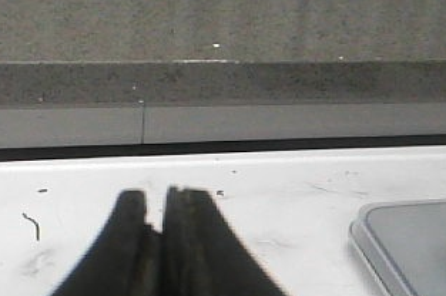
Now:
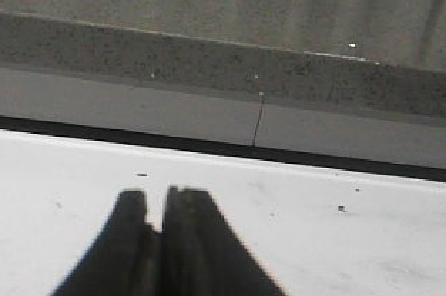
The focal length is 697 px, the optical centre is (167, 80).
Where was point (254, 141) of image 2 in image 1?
[142, 139]
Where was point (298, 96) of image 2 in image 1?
[173, 98]
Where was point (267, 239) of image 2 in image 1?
hidden
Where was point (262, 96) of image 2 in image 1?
[142, 102]
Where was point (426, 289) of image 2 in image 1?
[288, 258]
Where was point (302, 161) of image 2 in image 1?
[187, 150]
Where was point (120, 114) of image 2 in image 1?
[16, 135]
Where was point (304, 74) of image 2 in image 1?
[175, 79]
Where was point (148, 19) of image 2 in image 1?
[30, 46]
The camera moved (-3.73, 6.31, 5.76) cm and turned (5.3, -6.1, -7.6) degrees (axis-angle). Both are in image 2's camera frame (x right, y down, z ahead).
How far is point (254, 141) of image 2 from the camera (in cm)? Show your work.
Match in image 1: (142, 139)
Lens distortion: small
Corrected for the turn = (142, 139) rotated by (-5.3, 6.1, 7.6) degrees = (204, 206)
Disparity in y = 206 - 141 = 65 px
Pixels from centre = 206 - 80 = 126 px
Depth = (focal length × move down - pixels from centre × move ahead) / disparity = (697 × 6.31 - 126 × 5.76) / 65 = (4398.07 - 725.76) / 65 = 3672.31 / 65 = 56.5 cm
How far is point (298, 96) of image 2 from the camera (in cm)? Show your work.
Match in image 1: (173, 98)
Lens distortion: small
Corrected for the turn = (173, 98) rotated by (-5.3, 6.1, 7.6) degrees = (241, 169)
Disparity in y = 169 - 96 = 73 px
Pixels from centre = 169 - 80 = 89 px
Depth = (focal length × move down - pixels from centre × move ahead) / disparity = (697 × 6.31 - 89 × 5.76) / 73 = (4398.07 - 512.64) / 73 = 3885.43 / 73 = 53.2 cm
